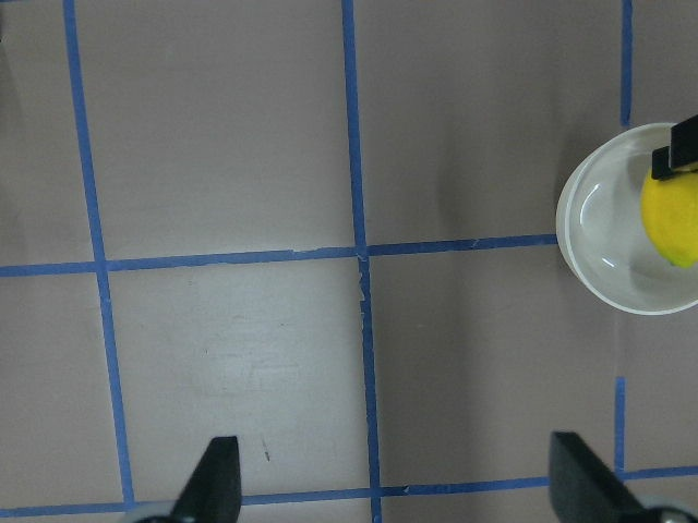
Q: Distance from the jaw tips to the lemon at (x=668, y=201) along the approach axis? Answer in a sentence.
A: Moving straight along its axis, the tool tip reaches the level of the lemon at (x=668, y=201) after 218 mm.
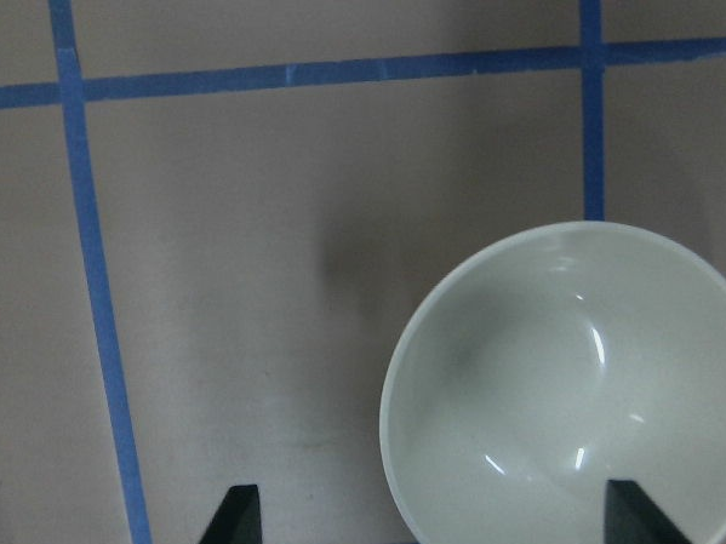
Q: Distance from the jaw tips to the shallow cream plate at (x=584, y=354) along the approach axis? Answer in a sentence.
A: Moving straight along its axis, the tool tip reaches the level of the shallow cream plate at (x=584, y=354) after 116 mm.
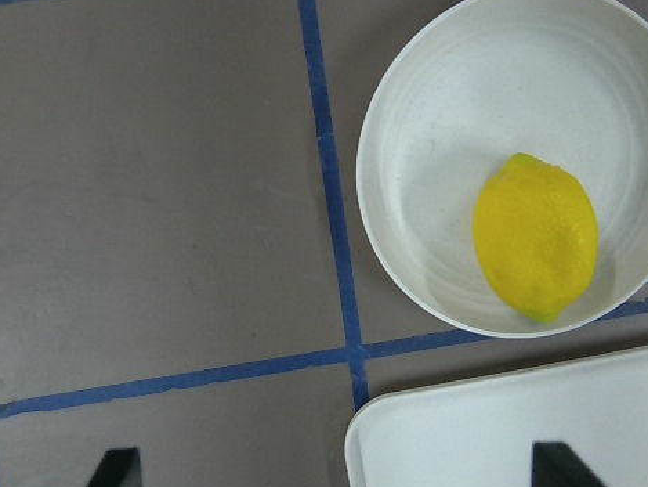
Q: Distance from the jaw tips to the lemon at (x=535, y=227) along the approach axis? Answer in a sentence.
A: Moving straight along its axis, the tool tip reaches the level of the lemon at (x=535, y=227) after 180 mm.
